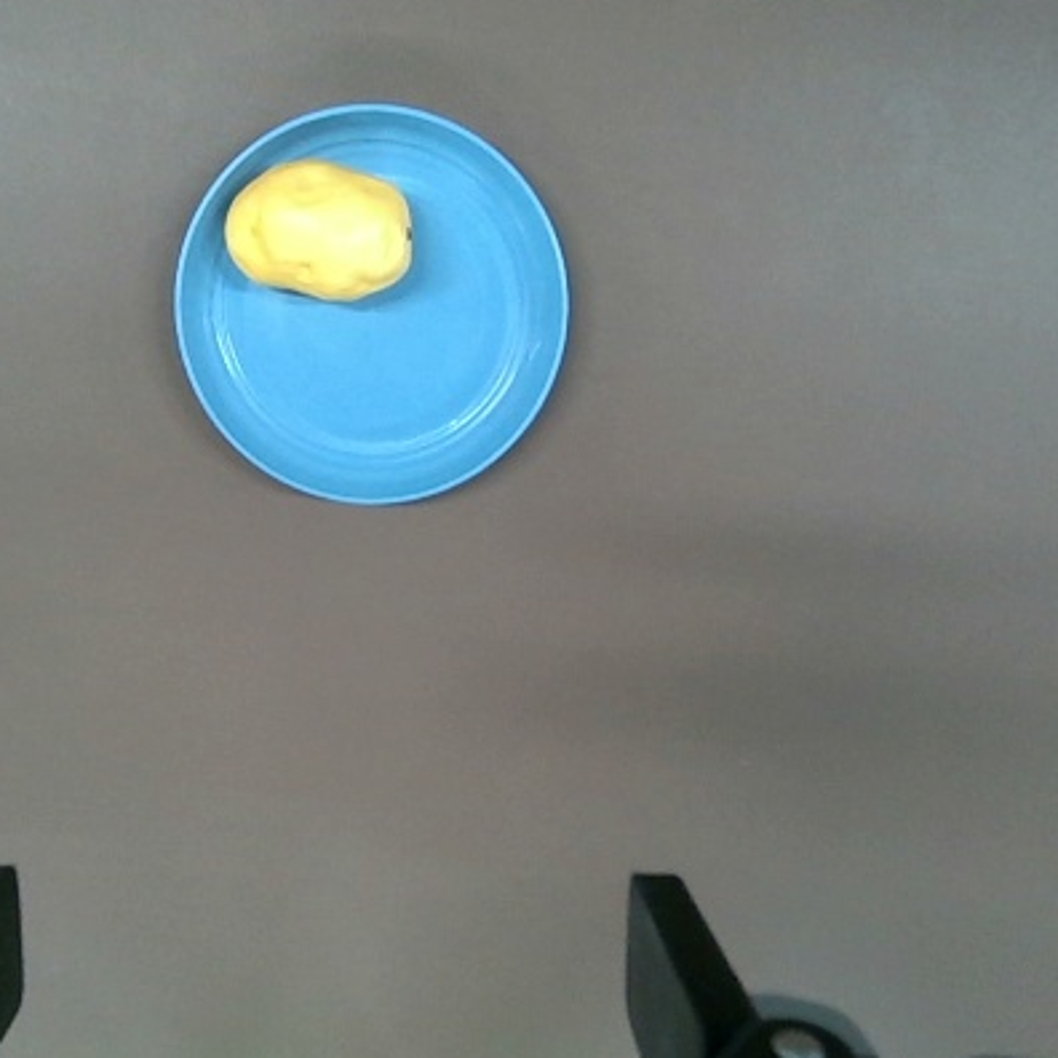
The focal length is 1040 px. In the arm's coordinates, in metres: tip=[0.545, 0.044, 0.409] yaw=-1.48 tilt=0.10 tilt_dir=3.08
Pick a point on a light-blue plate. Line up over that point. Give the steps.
Light-blue plate: pixel (386, 396)
Where the gripper would land: (385, 469)
Error right in the picture ≈ 0.000 m
Error up in the picture ≈ 0.038 m
Picture right, in the arm's axes = (cos(yaw), sin(yaw)) = (cos(-1.48), sin(-1.48)) = (0.091, -0.996)
Picture up, in the arm's axes = (-sin(yaw), cos(yaw)) = (0.996, 0.091)
Move = error right × picture right + error up × picture up = 0.000 × (0.091, -0.996) + 0.038 × (0.996, 0.091) = (0.038, 0.003) m
Target = tip + move = (0.545, 0.044) + (0.038, 0.003) = (0.583, 0.047) m
Length of the move = √(0.038² + 0.003²) = 0.038 m
Lined up to begin with (within 0.02 m)? 0.038 ≥ 0.02, so no
